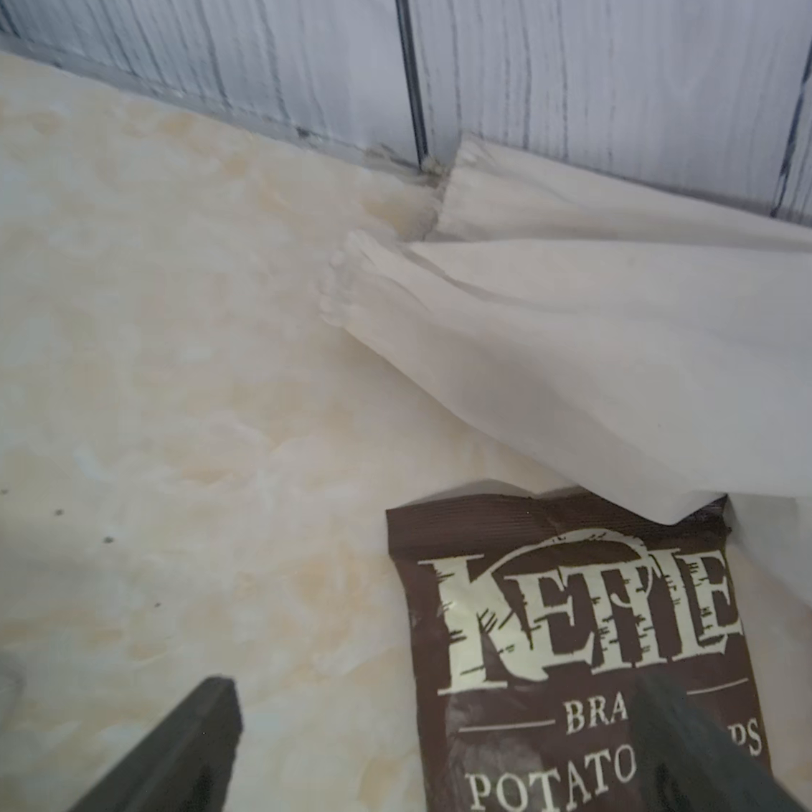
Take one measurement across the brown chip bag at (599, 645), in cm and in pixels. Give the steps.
True span ≈ 14.8 cm
Endpoints: (415, 673), (740, 624)
Span in the image = √((740 − 415)² + (673 − 624)²) = 329 px
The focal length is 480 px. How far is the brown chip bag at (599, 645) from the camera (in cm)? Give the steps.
Distance = focal length × true span / span in the image = 480 × 14.8 / 329 = 21.6 cm
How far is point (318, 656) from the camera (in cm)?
20.6
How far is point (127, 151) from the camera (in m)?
0.242
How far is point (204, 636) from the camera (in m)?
0.200
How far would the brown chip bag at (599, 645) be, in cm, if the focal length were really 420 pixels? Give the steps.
Distance = focal length × true span / span in the image = 420 × 14.8 / 329 = 18.9 cm
